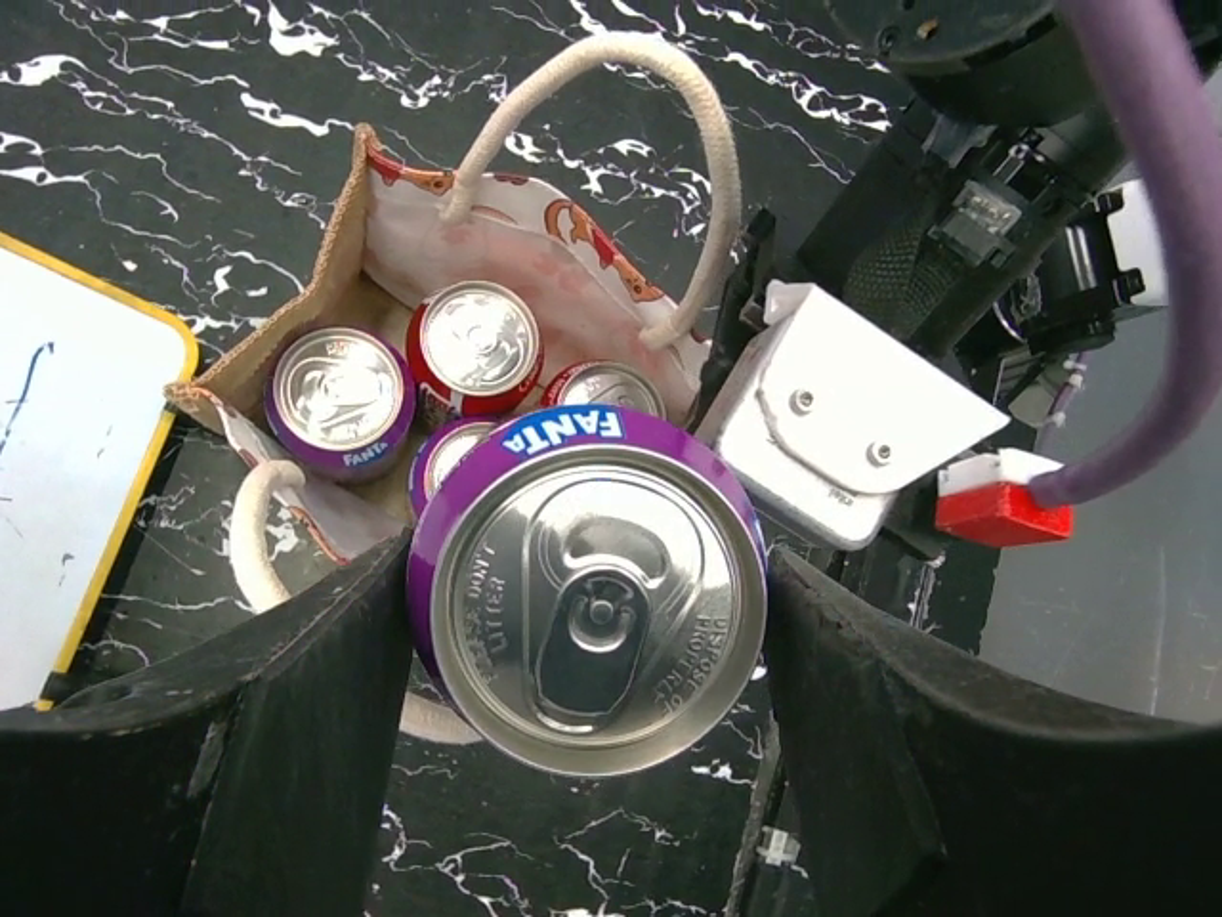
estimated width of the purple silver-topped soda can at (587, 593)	0.06 m
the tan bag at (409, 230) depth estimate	0.35 m
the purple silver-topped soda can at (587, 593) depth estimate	0.12 m
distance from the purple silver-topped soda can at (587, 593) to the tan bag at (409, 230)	0.28 m
